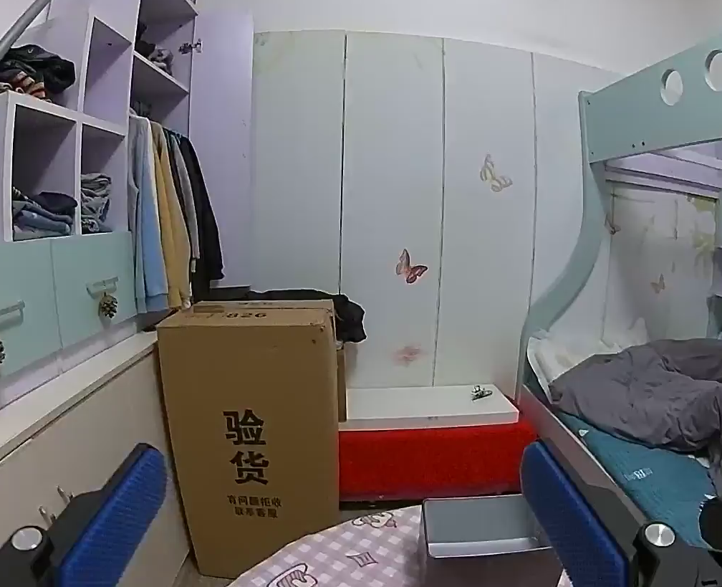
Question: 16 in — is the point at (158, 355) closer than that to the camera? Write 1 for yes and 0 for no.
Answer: 0

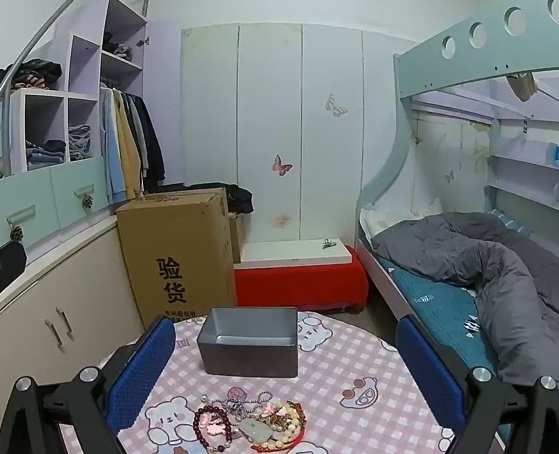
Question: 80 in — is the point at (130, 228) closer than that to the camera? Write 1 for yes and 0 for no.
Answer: 1

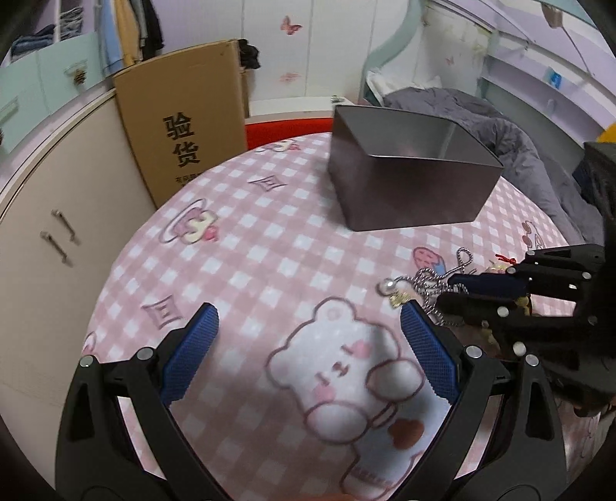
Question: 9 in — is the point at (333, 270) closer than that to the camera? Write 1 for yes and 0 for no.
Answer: 1

